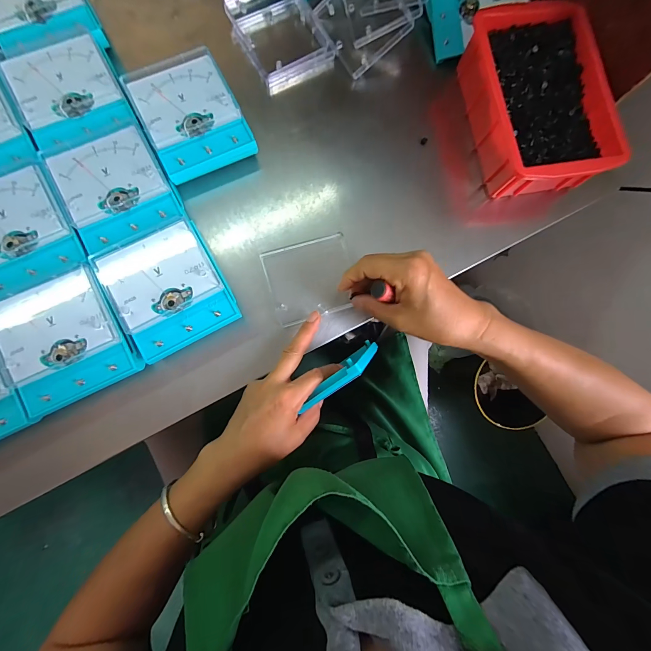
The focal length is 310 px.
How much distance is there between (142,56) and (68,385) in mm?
373

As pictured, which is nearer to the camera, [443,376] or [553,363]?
[553,363]

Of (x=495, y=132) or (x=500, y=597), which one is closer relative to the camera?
(x=500, y=597)

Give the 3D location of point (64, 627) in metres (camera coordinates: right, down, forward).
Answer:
(-0.208, 0.241, 0.245)

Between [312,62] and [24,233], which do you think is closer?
[24,233]

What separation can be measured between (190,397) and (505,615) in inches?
12.01

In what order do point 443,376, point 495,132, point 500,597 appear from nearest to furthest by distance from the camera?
point 500,597, point 495,132, point 443,376

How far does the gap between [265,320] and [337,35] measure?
37.0 cm

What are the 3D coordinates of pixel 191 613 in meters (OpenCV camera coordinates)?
(-0.085, 0.184, 0.195)

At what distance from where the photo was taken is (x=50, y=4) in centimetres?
32.4

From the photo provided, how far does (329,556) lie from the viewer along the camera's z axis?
21.6cm

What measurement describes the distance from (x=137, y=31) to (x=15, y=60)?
130 millimetres

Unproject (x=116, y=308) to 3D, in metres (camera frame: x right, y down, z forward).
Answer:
(-0.197, -0.016, 0.288)

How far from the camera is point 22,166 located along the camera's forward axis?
0.300 m

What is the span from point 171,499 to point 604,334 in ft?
2.897

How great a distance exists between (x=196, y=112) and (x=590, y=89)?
0.437 m

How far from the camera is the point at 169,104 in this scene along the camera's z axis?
319 mm

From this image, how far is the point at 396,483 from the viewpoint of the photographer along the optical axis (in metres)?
0.259

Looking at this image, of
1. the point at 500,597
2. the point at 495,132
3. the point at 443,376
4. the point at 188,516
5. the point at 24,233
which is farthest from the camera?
the point at 443,376

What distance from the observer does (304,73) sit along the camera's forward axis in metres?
0.376

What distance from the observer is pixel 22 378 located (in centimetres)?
27.8

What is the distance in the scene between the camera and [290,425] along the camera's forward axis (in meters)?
0.286

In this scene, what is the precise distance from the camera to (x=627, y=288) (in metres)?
0.603
